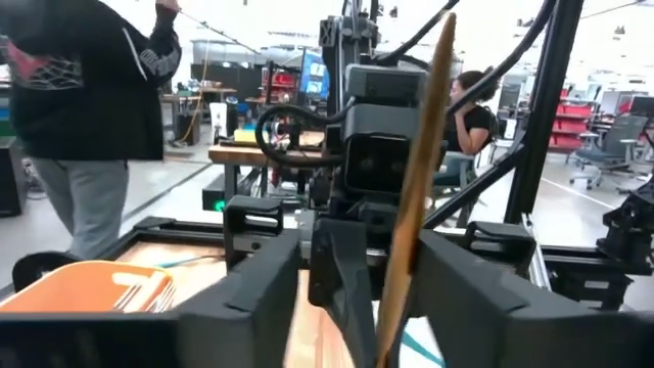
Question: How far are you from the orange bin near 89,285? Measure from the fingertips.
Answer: 435 mm

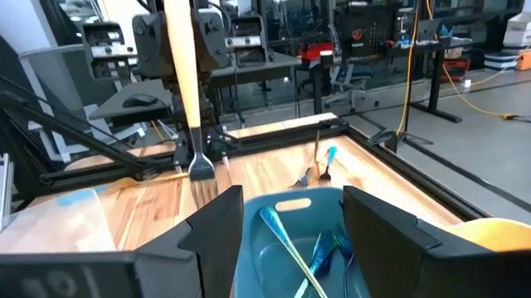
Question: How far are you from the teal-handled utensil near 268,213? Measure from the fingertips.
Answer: 240 mm

